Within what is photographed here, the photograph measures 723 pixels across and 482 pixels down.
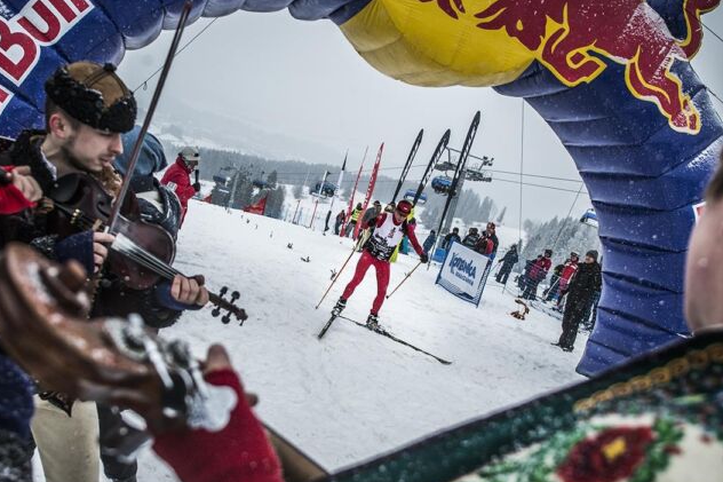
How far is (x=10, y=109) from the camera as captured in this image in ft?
12.5

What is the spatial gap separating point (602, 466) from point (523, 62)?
5.91 metres

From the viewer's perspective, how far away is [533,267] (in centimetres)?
1692

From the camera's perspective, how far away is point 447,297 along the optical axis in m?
11.2

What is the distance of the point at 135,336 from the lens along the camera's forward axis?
779 millimetres

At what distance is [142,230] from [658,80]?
6211 mm

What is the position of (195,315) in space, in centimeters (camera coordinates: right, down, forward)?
(-196, 88, 511)

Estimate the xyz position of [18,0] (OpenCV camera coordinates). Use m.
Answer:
(-2.92, -2.03, 3.75)

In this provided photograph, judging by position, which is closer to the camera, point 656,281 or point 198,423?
point 198,423

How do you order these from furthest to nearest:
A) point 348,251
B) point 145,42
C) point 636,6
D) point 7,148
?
point 348,251 > point 636,6 > point 145,42 > point 7,148

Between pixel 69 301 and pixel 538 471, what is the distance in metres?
0.75

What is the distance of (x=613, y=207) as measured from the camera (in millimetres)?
6732

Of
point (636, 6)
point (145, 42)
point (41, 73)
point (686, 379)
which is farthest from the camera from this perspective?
point (636, 6)

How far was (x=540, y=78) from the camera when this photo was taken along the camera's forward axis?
19.6 feet

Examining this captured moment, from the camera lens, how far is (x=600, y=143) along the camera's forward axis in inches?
250

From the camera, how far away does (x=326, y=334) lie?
5922 millimetres

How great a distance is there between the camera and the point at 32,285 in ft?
2.24

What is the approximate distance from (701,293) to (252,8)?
5459mm

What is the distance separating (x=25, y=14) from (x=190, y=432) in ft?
15.0

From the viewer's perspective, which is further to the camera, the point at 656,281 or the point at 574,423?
the point at 656,281

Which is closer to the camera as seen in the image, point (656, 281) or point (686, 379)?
point (686, 379)

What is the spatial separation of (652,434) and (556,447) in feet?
0.37

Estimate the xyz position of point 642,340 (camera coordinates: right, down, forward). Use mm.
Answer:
(3809, 1391, 6497)
